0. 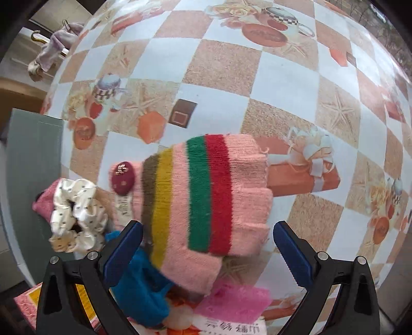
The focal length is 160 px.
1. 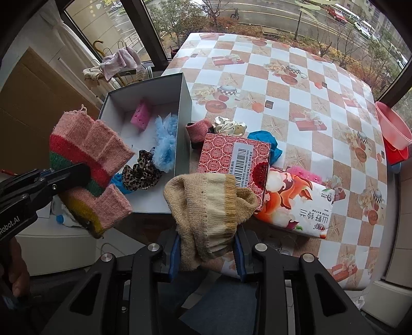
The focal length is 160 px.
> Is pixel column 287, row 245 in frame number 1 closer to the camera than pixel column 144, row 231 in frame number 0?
no
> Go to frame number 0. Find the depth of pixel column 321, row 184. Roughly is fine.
0.12 meters
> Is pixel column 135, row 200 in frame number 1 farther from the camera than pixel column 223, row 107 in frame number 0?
yes
